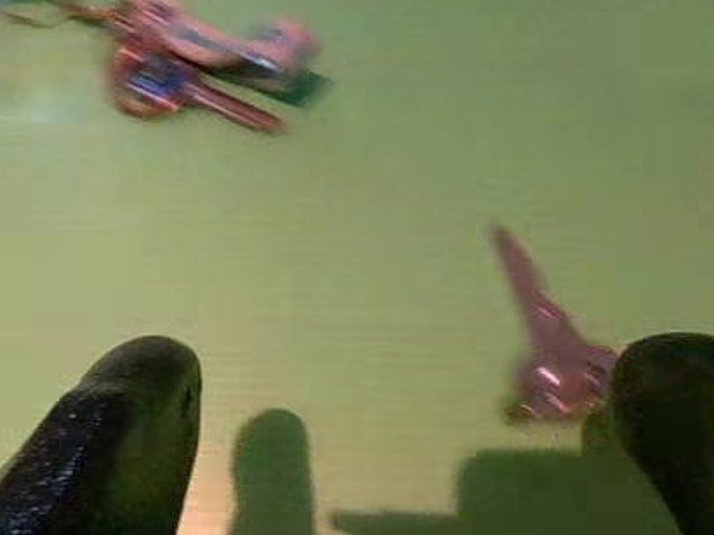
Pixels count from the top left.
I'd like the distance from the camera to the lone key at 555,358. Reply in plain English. The lone key at 555,358 sits about 5.7 inches away.
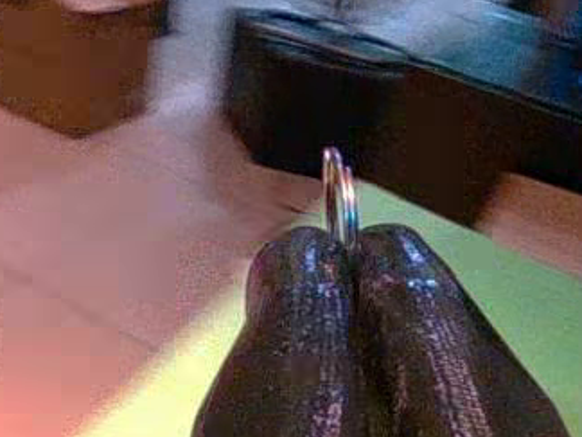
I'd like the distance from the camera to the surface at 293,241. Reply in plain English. The surface at 293,241 sits about 3.5 inches away.
